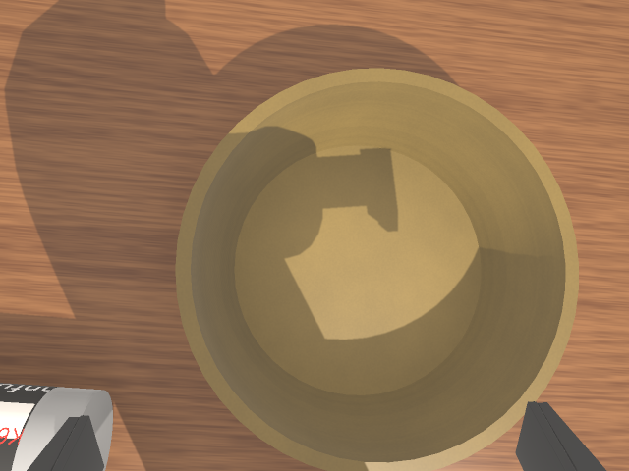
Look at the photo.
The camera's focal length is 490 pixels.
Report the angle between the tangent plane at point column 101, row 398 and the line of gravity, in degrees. 0
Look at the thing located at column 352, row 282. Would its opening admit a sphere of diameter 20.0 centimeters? no
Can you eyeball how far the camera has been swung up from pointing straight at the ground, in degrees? 7
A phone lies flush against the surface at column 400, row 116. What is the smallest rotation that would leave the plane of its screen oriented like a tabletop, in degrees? 76
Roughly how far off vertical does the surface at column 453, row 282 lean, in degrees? 90
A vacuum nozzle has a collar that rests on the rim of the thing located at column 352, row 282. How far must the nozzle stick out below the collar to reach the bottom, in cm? 4.2
